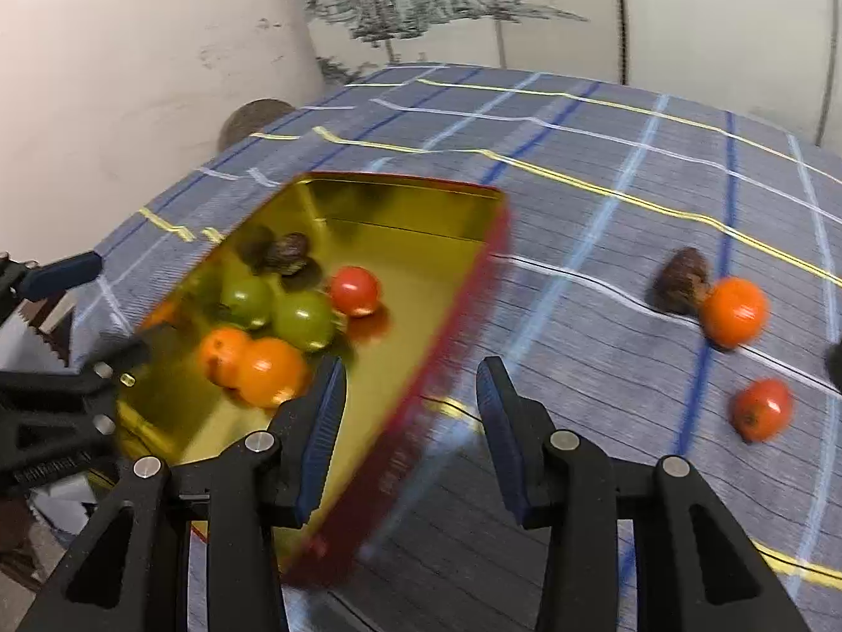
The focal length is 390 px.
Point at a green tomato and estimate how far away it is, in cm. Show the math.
Position in the image: (305, 322)
Edge pixels: (299, 292), (309, 352)
Span in pixels = √((309 - 299)² + (352 - 292)²) = 61 px
True span ≈ 3.4 cm
Distance = focal length × true span / span in pixels = 390 × 3.4 / 61 = 21.7 cm
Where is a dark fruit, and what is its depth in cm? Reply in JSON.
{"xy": [681, 284], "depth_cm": 17.3}
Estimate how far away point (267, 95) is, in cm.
163.8
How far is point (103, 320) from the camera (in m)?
0.30
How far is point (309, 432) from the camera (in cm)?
8.1
